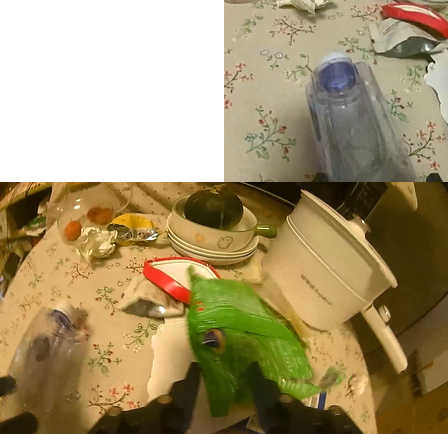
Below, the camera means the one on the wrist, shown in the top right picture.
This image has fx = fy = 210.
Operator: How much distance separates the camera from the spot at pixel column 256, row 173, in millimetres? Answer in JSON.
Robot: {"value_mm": 157}
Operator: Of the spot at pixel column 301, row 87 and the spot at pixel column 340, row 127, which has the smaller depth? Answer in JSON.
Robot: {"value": "spot at pixel column 340, row 127"}
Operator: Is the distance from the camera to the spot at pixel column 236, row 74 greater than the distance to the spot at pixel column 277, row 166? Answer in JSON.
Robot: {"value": true}
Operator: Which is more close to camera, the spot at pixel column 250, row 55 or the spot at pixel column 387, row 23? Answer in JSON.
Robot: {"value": "spot at pixel column 250, row 55"}
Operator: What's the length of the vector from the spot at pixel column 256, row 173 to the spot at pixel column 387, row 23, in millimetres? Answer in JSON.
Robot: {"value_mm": 228}
